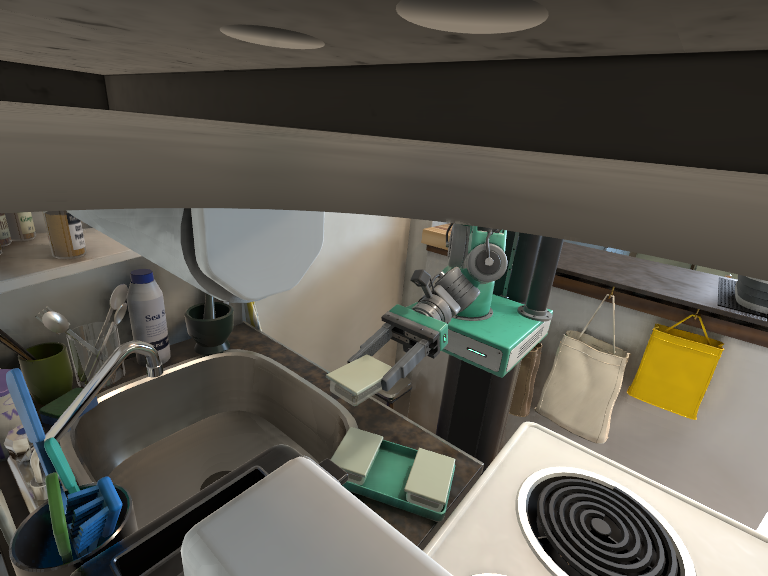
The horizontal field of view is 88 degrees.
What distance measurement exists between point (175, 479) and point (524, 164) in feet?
3.146

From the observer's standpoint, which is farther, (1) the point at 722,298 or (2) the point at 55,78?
(1) the point at 722,298

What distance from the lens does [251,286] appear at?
26.3cm

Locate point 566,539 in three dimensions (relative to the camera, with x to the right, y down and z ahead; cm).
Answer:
(26.8, 36.9, 58.3)

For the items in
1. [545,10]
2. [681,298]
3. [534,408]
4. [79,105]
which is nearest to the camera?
[545,10]

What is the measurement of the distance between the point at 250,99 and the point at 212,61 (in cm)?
5.9

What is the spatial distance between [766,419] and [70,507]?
1.660 m

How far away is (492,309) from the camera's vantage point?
1.081 metres

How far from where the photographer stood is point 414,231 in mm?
1855

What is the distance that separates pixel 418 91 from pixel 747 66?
21.3cm

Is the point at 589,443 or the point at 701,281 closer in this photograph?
the point at 701,281

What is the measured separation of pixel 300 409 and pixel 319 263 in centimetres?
68.4

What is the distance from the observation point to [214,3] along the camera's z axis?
0.211 meters

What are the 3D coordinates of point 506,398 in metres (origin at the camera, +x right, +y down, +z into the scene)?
(0.394, 0.356, 1.278)

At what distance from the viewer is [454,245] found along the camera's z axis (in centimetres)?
96.2

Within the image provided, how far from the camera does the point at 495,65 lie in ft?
0.960

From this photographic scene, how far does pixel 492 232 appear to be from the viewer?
76.2 centimetres

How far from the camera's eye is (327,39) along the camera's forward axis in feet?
0.895

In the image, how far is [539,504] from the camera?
2.012 feet

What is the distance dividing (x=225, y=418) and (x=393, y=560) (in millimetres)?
888

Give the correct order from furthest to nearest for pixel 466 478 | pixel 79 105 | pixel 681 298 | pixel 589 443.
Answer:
pixel 589 443
pixel 681 298
pixel 79 105
pixel 466 478

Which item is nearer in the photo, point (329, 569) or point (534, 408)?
point (329, 569)

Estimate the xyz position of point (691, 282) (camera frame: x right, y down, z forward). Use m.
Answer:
(1.059, -0.019, 1.368)
